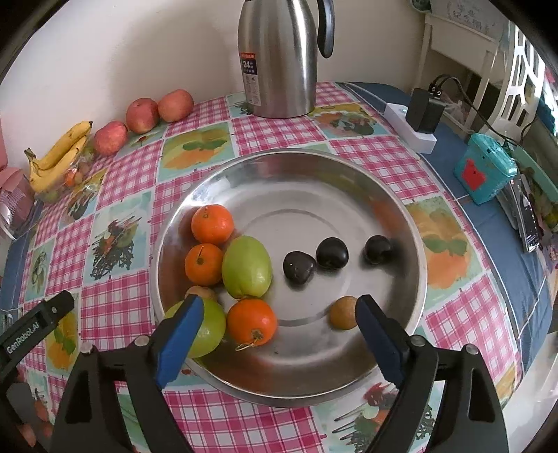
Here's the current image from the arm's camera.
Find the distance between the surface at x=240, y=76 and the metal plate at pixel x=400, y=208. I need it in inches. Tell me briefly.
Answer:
16.9 inches or so.
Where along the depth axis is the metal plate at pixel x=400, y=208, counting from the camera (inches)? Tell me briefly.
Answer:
6.9 inches, roughly.
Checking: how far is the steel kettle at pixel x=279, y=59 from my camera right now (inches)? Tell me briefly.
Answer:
Roughly 9.0 inches from the viewpoint.
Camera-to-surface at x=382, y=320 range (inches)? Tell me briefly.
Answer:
Depth: 3.3 inches.
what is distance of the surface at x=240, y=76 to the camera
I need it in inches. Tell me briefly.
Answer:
14.3 inches or so.
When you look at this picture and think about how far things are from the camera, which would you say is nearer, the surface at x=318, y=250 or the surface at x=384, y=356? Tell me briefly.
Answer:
The surface at x=384, y=356, I think.
